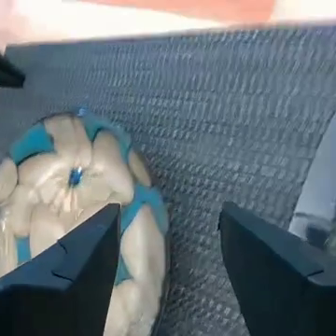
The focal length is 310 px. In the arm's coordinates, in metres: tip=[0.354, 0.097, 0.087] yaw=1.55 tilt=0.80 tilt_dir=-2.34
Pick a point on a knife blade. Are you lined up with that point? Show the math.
Knife blade: at (328, 168)
Where the gripper would land if it went straight down: (260, 217)
Gap right in the image ~ 0.038 m
Gap up in the image ~ 0.027 m
Image right, in the arm's axes = (cos(yaw), sin(yaw)) = (cos(1.55), sin(1.55)) = (0.021, 1.000)
Image up, in the arm's axes = (-sin(yaw), cos(yaw)) = (-1.000, 0.021)
Move = gap right * image right + gap up * image up = 0.038 * (0.021, 1.000) + 0.027 * (-1.000, 0.021) = (-0.026, 0.039) m
New position = tip + move = (0.354, 0.097) + (-0.026, 0.039) = (0.328, 0.136) m
Length of the move = sqrt((-0.026)**2 + 0.039**2) = 0.047 m
Lined up (within 0.02 m)? 0.047 >= 0.02, so no
